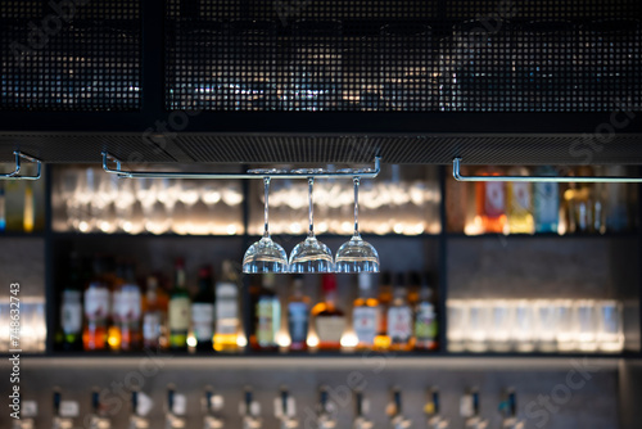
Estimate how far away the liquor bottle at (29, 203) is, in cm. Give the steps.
Edges: (28, 181), (28, 232)
Actual size ≈ 18.3 cm
Size in the image = 232 − 181 = 51 px
Focal length ≈ 670 px
Depth = focal length × actual size ÷ size in the image = 670 × 18.3 ÷ 51 = 240.4 cm
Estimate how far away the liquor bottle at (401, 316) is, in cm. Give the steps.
Edges: (399, 273), (399, 349)
Actual size ≈ 27.0 cm
Size in the image = 349 − 273 = 76 px
Depth = focal length × actual size ÷ size in the image = 670 × 27.0 ÷ 76 = 238.0 cm
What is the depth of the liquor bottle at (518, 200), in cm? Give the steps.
Edges: (520, 166), (520, 233)
Actual size ≈ 23.7 cm
Size in the image = 233 − 166 = 67 px
Depth = focal length × actual size ÷ size in the image = 670 × 23.7 ÷ 67 = 237.0 cm
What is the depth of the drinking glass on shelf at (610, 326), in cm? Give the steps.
Edges: (610, 301), (610, 352)
Actual size ≈ 18.2 cm
Size in the image = 352 − 301 = 51 px
Depth = focal length × actual size ÷ size in the image = 670 × 18.2 ÷ 51 = 239.1 cm
